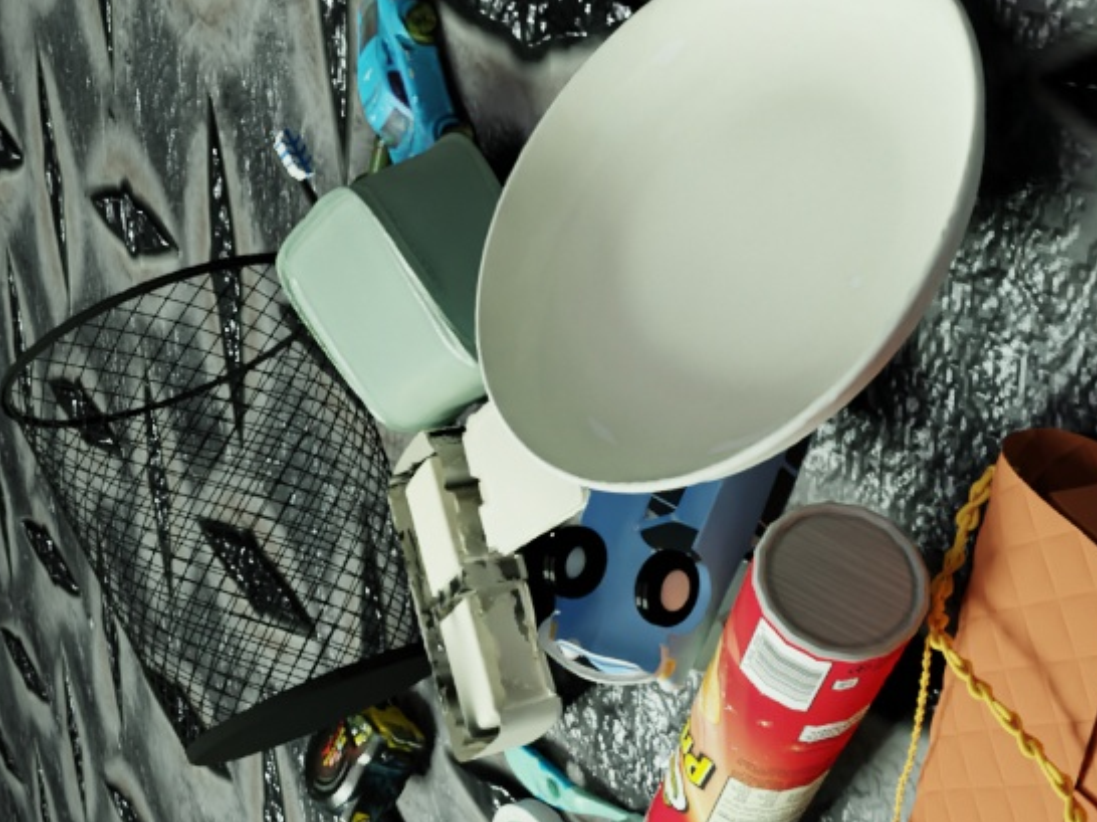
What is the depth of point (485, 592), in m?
0.783
